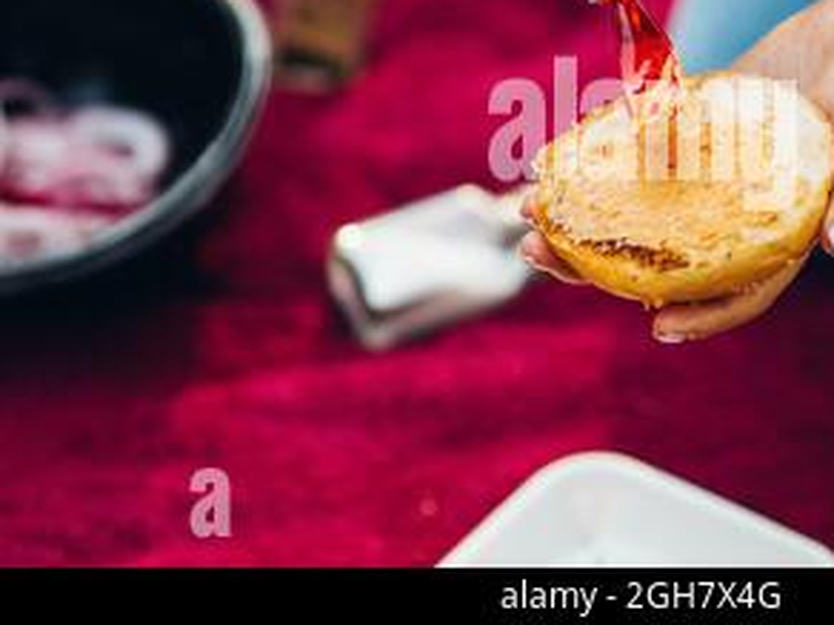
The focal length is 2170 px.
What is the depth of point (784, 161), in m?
0.659
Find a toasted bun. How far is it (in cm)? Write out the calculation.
Position in the image: (689, 189)
Edges: (538, 226), (832, 152)
Size in the image = sqrt((832 - 538)^2 + (226 - 152)^2) = 303 px
Actual size ≈ 9.2 cm
Depth = focal length * actual size / size in the image = 2170 * 9.2 / 303 = 65.9 cm
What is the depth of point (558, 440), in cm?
82.5
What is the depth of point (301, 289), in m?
0.878
